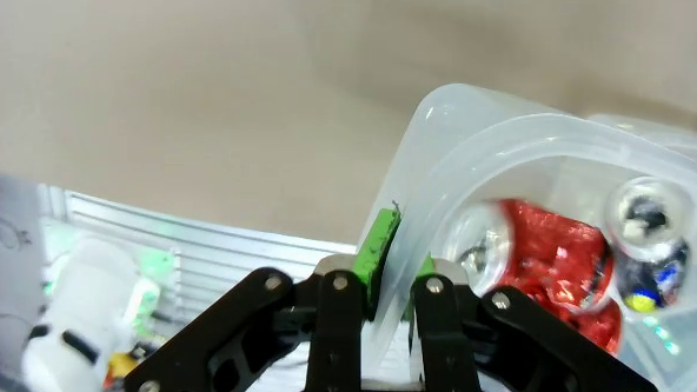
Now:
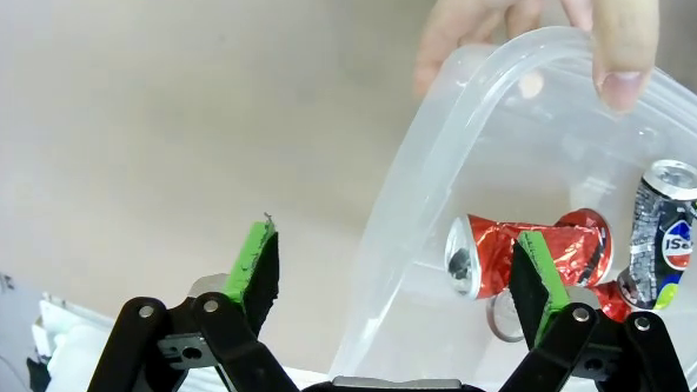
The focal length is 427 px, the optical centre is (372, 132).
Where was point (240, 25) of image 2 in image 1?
out of view
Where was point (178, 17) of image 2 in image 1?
out of view
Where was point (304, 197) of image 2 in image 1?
[320, 3]
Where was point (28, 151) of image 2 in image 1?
[15, 6]
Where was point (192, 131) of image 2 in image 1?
out of view
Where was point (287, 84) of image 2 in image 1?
out of view
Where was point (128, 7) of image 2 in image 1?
out of view
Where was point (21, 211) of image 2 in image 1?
[6, 82]
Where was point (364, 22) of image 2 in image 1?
out of view
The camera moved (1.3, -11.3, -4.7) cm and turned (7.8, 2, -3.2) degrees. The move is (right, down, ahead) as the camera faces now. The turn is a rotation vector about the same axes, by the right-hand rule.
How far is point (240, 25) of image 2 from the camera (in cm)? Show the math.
Match in image 1: out of view, so can't triangulate
Estimated depth ≈ 31.7 cm
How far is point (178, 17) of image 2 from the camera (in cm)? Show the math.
Match in image 1: out of view, so can't triangulate
Estimated depth ≈ 30.9 cm
